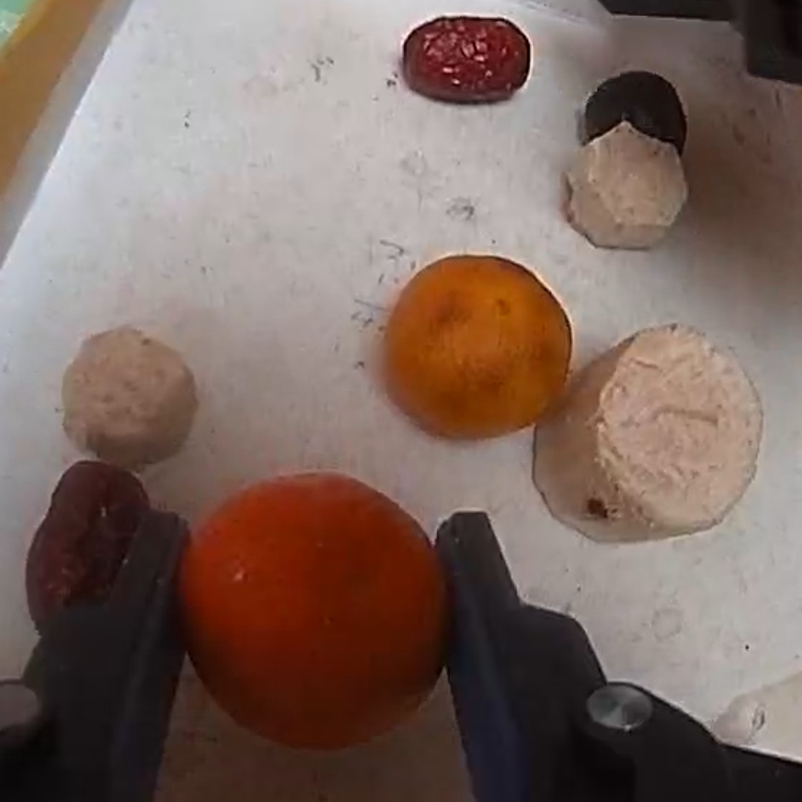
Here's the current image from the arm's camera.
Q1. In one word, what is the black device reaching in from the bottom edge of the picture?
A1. Gripper

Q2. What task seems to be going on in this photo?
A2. A robotic gripper seems to be grasping a round reddish-orange fruit from among other food items on a white surface.

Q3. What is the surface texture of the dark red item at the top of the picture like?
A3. Its skin is wrinkled and shiny.

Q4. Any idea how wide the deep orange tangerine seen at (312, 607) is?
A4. 3.1 centimeters.

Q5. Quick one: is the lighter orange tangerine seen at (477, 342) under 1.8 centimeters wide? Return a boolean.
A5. False

